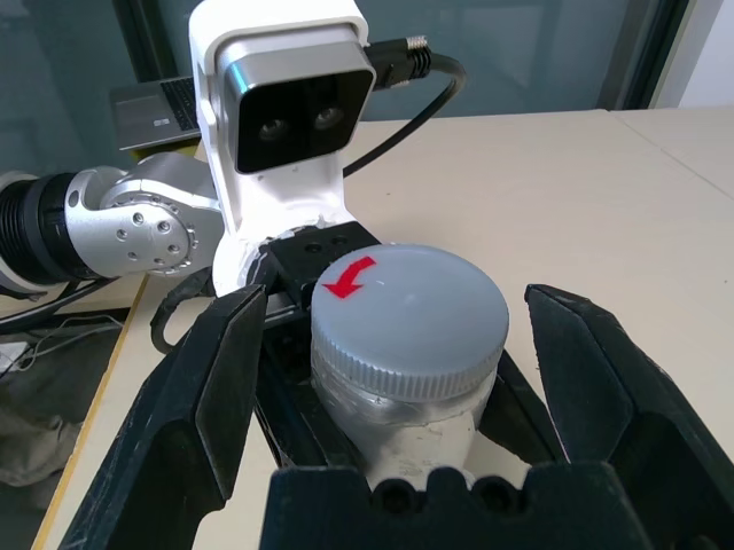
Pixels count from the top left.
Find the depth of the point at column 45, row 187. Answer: 21.4 cm
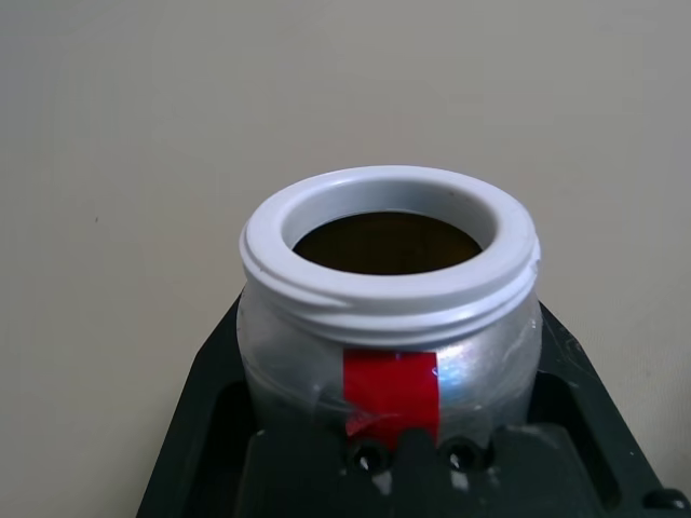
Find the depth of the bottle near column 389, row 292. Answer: 6.7 cm
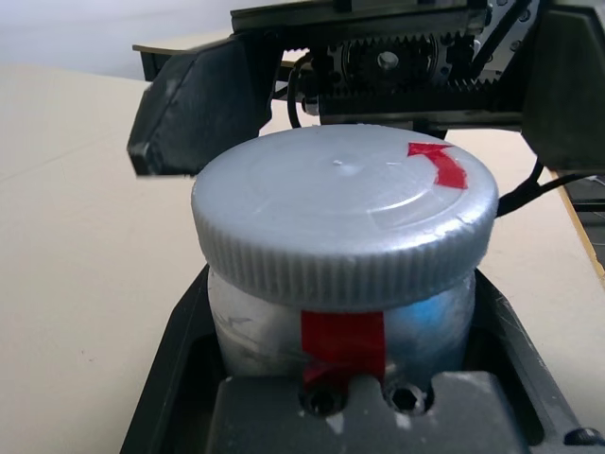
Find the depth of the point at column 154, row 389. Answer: 7.0 cm
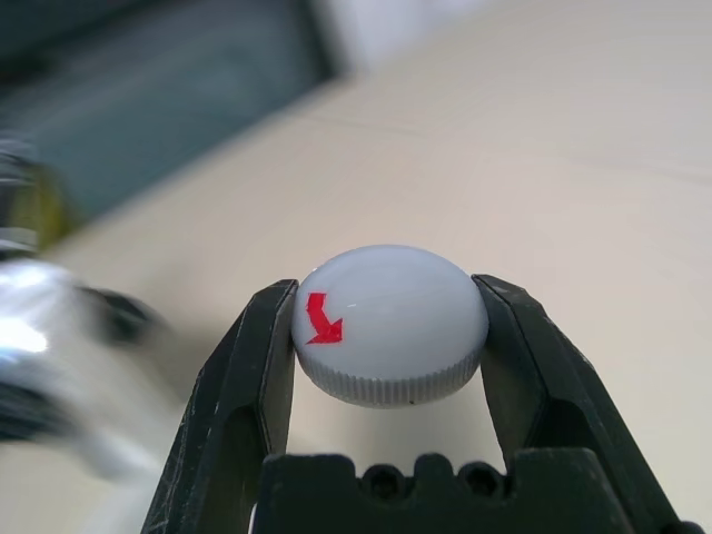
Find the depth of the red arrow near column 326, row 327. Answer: 10.9 cm
